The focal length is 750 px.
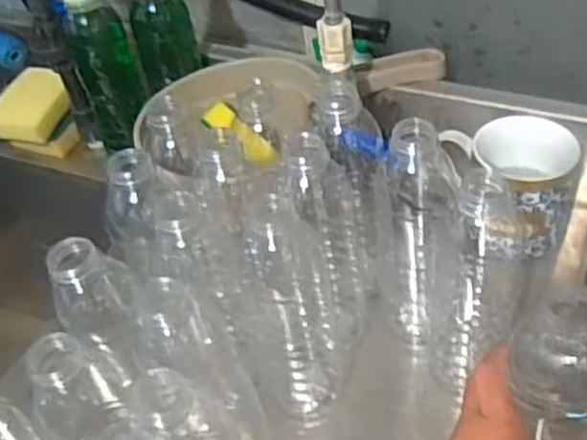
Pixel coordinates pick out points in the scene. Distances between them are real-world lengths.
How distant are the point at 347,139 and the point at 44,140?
1.307 ft

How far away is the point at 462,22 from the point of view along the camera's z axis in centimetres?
73.7

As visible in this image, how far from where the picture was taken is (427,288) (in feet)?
1.94

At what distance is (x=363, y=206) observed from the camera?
60.0 centimetres

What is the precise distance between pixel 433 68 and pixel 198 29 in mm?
363

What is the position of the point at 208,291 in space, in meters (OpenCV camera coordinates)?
(-0.063, 0.053, 0.560)

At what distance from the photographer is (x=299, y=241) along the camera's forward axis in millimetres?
568

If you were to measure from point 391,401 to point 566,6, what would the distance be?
0.39m

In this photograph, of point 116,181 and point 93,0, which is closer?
point 116,181

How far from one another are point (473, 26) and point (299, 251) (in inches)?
12.60

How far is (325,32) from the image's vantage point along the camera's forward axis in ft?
1.98

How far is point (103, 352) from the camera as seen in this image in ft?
1.64

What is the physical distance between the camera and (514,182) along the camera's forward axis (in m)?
0.62

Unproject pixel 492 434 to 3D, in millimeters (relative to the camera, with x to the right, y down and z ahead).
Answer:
(112, 121, 421)

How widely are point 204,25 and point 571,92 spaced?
1.498 ft

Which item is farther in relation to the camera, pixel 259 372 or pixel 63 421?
pixel 259 372

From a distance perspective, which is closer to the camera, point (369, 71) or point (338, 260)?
point (338, 260)

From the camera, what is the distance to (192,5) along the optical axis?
92.1cm

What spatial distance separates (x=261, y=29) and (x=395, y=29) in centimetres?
18.9

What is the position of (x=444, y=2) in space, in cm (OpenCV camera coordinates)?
(14.9, -21.4, 73.4)

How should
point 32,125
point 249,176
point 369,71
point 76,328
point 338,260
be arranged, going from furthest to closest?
point 32,125
point 369,71
point 338,260
point 249,176
point 76,328

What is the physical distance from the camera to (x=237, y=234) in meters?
0.56

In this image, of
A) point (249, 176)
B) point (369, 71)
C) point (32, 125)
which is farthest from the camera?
point (32, 125)
